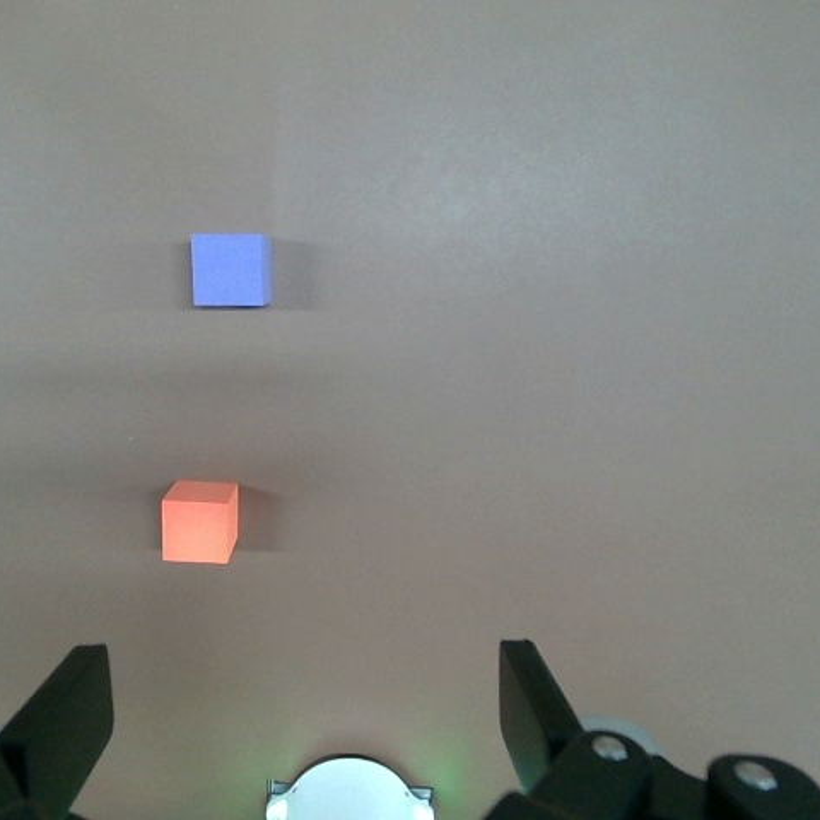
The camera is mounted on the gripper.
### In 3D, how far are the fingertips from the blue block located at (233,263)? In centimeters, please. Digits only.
44.6

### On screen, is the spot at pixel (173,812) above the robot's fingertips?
no

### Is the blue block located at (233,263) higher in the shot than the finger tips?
yes

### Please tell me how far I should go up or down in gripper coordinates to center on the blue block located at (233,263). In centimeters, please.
up 13.9

